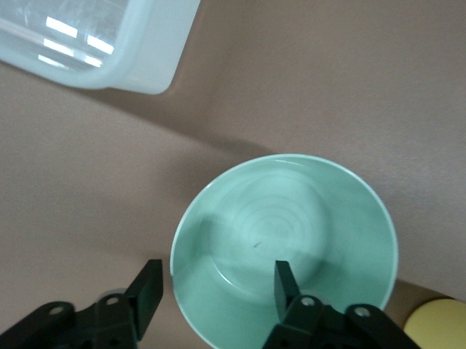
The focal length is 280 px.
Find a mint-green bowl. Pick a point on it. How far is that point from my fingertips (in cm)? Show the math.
Where the fingertips would meet: at (217, 284), depth ≈ 16.4 cm
Mint-green bowl: at (296, 209), depth ≈ 18.7 cm
Forward = object depth - fingertip depth = 18.7 - 16.4 = 2.3 cm
Right of the fingertips ≈ 5.1 cm
Down from the fingertips ≈ -4.1 cm
Total distance = √(forward² + right² + down²) = √(2.3² + 5.1² + (-4.1)²) = 6.9 cm
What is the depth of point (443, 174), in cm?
19.1
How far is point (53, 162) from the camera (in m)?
0.18
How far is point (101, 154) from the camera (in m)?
0.18
